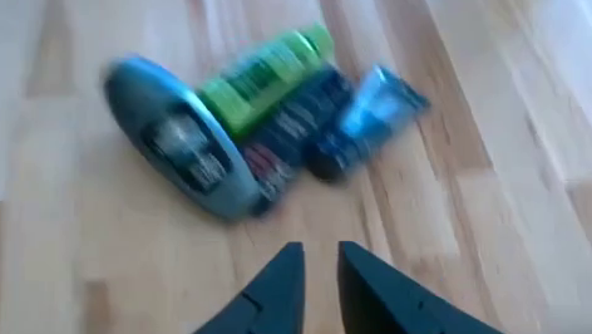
What's the distance to the grey tube @ (182,138) from the camera position? Answer: It's roughly 22.0 cm from the lens.
The surface at (222,261) is how far from the camera? Answer: It's about 22.9 cm away.
How far is it from the grey tube @ (182,138) over to the surface at (544,38)? Answer: Somewhere around 29.5 cm.
Find the distance between the blue tube @ (370,111) and the camera. Answer: The camera is 26.2 cm from the blue tube @ (370,111).
The blue tube @ (370,111) and the green bottle @ (261,74): distance? Answer: 7.3 cm or so.
Work out how far the surface at (179,8) is from the surface at (116,273). Answer: 19.4 cm
